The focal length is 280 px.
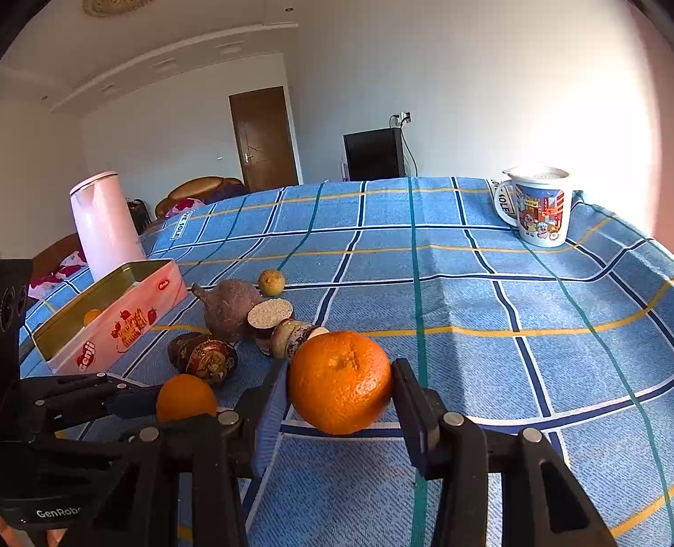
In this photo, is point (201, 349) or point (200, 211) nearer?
point (201, 349)

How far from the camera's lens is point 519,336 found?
164 millimetres

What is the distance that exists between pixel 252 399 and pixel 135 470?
0.157 ft

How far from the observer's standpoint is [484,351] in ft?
0.52

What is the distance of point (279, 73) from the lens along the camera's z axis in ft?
11.69

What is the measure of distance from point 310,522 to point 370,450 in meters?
0.05

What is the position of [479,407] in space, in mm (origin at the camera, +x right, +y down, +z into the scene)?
(76, 70, 119)

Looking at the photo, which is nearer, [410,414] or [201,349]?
[410,414]

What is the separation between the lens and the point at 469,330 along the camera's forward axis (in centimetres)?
17.6

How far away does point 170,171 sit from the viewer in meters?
3.46

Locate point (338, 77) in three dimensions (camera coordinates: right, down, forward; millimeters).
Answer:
(10, -1874, 2150)

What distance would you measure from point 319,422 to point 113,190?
574 mm

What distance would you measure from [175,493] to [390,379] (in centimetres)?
8.9

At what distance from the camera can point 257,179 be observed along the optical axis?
416.3 centimetres

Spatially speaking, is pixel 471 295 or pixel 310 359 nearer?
pixel 310 359

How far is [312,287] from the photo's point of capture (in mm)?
272

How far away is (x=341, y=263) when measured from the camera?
314mm

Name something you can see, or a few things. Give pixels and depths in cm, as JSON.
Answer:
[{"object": "blue checked cloth", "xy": [492, 299], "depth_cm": 20.5}, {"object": "pink tin", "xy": [111, 317], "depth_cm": 19.7}, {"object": "dimpled tangerine", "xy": [340, 381], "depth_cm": 9.7}]
